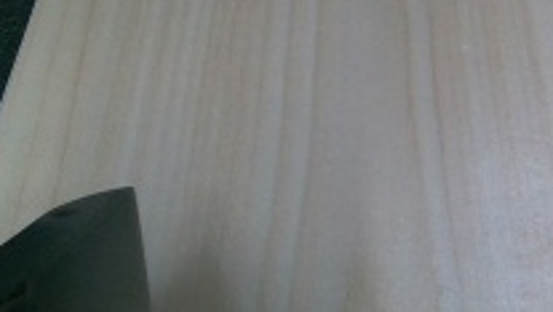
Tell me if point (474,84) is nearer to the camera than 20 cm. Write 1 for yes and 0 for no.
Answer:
1
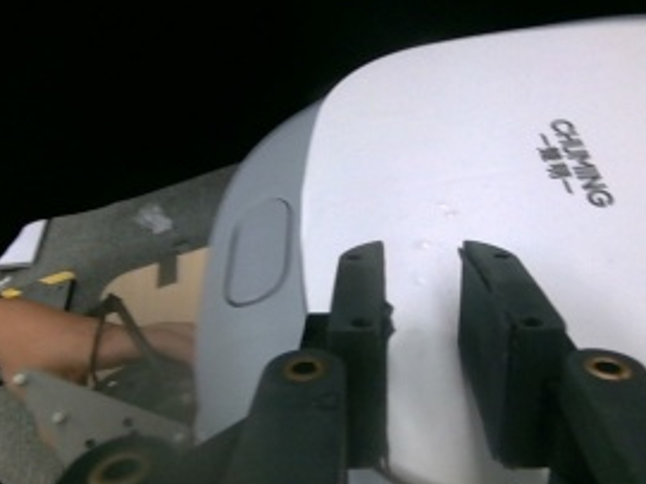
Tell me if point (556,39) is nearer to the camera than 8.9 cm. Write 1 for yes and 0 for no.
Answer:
0
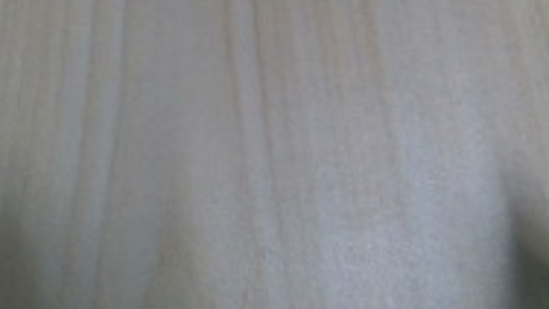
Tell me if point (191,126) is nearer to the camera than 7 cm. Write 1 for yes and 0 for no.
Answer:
0
